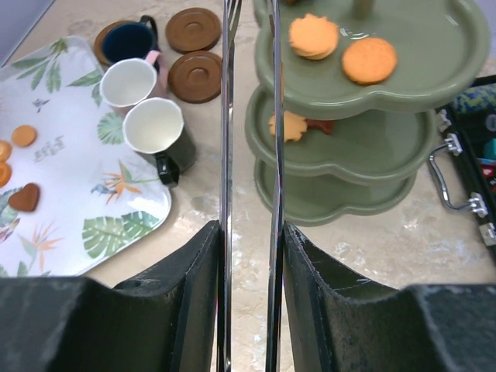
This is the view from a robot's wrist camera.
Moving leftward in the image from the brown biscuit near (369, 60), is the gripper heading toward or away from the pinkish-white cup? toward
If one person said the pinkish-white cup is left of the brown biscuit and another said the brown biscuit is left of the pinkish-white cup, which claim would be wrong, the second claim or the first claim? the second claim
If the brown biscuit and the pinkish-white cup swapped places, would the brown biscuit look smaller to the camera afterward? yes
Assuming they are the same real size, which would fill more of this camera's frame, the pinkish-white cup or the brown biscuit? the brown biscuit
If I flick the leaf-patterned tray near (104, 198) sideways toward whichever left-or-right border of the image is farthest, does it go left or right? right
